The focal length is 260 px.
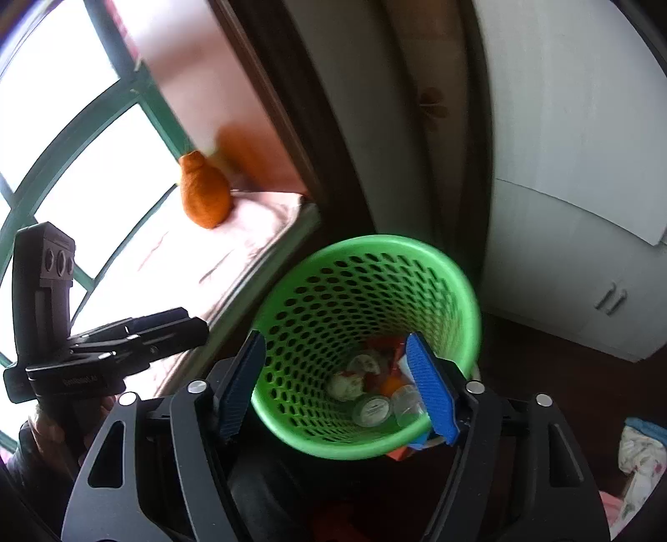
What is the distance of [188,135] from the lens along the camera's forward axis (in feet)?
1.370

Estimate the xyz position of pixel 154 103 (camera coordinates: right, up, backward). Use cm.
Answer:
(-64.0, 58.5, -58.9)

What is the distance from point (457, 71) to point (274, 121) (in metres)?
0.351

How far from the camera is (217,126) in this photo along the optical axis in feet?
1.102

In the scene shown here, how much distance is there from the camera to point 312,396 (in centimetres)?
35.4

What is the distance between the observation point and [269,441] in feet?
1.030

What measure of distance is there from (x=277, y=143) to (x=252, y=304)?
21.2 centimetres

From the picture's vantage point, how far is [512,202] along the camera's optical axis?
0.377 metres

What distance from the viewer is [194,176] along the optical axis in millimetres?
375

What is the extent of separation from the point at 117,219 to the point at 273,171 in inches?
30.80

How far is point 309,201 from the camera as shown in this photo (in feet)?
1.187

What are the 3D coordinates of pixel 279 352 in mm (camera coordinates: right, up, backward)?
(-79, -115, -337)

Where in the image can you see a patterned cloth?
[642, 454]

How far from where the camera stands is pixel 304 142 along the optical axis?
29.5 cm

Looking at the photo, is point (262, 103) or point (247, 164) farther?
point (247, 164)

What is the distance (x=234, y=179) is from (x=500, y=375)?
81.7 centimetres

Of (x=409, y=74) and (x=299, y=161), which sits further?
(x=409, y=74)

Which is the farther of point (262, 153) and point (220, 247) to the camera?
point (220, 247)
